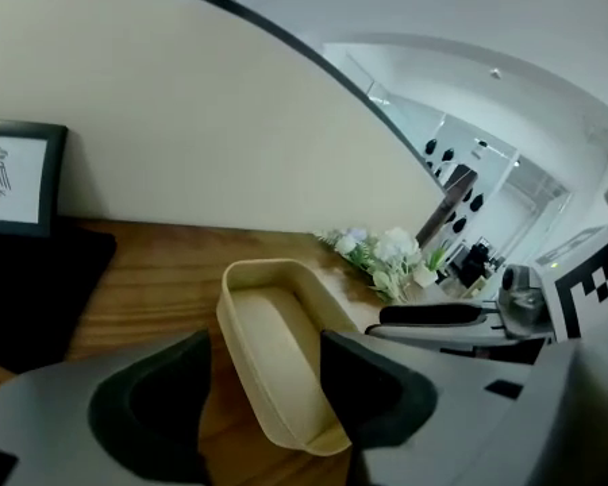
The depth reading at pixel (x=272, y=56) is seventeen centimetres.
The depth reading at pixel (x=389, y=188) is forty-nine centimetres.
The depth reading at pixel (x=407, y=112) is three hundred eleven centimetres.
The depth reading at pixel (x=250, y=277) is twenty-one centimetres.
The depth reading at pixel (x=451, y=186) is one hundred twenty-four centimetres.
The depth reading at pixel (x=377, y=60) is two hundred sixty-eight centimetres.
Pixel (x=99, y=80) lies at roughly nine centimetres from the camera.
